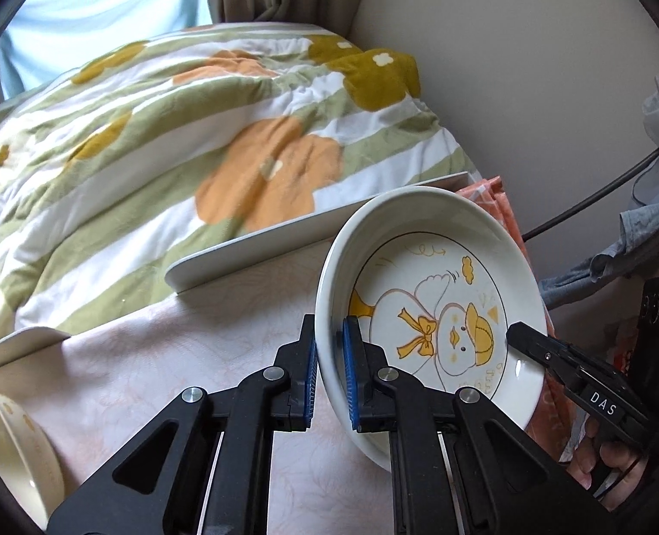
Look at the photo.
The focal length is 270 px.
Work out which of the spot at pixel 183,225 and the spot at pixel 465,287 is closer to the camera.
spot at pixel 465,287
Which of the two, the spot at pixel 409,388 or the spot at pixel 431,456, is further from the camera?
spot at pixel 409,388
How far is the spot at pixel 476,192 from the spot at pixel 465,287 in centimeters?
11.4
